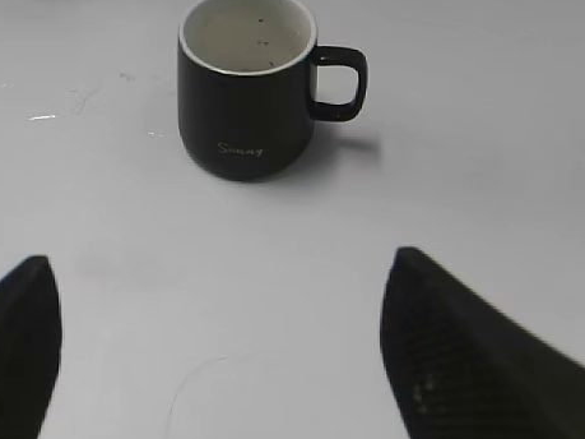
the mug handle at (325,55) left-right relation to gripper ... right
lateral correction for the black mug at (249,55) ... right
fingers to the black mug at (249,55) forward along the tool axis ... 30.9 cm
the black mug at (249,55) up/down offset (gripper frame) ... 3.1 cm down
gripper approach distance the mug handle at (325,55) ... 24.7 cm
